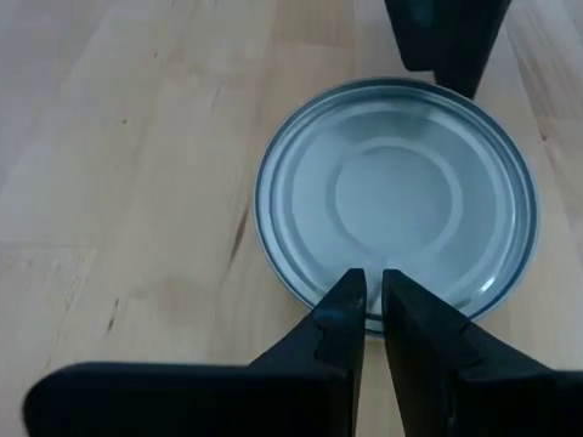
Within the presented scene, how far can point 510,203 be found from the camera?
4.58 inches

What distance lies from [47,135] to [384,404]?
168 mm

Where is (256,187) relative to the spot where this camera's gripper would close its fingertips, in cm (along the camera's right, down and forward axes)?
(-3.0, -3.0, 1.7)

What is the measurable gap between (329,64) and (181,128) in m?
0.08

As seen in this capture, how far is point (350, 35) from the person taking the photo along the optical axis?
203 mm

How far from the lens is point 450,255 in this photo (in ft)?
0.37

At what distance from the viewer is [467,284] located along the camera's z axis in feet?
0.36

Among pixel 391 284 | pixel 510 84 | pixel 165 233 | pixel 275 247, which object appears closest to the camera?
pixel 391 284

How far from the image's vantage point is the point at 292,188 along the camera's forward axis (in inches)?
4.95

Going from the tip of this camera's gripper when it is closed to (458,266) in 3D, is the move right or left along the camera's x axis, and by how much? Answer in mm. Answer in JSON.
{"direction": "right", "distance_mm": 29}

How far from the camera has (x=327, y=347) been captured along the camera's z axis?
0.208 ft

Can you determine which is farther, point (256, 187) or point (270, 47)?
point (270, 47)

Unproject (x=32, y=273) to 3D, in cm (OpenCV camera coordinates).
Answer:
(-8.8, 1.9, 14.1)

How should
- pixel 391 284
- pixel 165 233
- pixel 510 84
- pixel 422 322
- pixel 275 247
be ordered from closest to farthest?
pixel 422 322, pixel 391 284, pixel 275 247, pixel 165 233, pixel 510 84

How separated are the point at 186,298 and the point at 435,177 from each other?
0.09 m

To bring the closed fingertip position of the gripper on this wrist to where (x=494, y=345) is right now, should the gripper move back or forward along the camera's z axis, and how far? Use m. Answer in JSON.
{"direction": "back", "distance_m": 0.045}

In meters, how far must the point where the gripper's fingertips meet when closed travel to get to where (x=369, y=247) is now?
0.01

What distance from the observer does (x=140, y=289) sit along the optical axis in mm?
138

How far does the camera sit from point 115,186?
159mm

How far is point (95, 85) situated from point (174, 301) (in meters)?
0.11

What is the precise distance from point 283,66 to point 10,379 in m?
0.16

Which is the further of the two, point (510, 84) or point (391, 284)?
point (510, 84)

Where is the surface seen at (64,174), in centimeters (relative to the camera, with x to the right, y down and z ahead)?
(-8.8, -1.7, 16.2)

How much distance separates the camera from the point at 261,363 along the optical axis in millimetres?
59

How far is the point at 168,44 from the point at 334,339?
0.607 feet

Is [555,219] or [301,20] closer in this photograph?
[555,219]

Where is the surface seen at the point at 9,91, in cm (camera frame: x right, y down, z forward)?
(-12.4, -5.6, 18.5)
